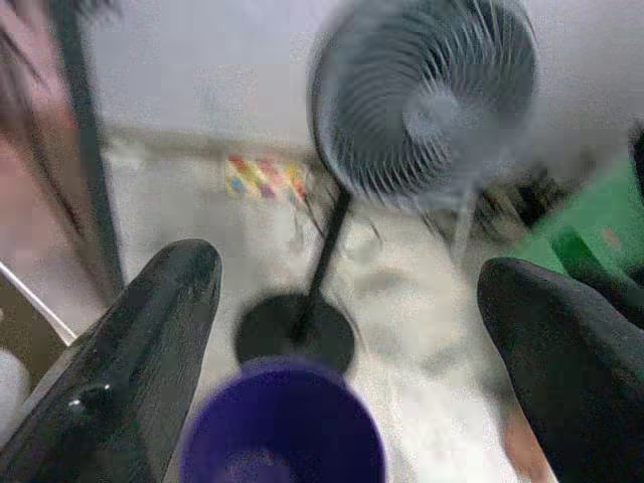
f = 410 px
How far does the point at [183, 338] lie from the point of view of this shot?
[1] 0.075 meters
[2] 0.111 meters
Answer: 1
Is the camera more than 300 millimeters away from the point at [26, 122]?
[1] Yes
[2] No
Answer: 1
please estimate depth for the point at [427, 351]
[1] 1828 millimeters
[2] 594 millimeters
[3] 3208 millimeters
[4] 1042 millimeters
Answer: 4
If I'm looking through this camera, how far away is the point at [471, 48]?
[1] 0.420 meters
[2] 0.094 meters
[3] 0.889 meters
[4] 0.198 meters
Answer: 1
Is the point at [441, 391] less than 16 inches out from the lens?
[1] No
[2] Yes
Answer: 1
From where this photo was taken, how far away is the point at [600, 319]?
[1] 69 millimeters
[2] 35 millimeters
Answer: 1
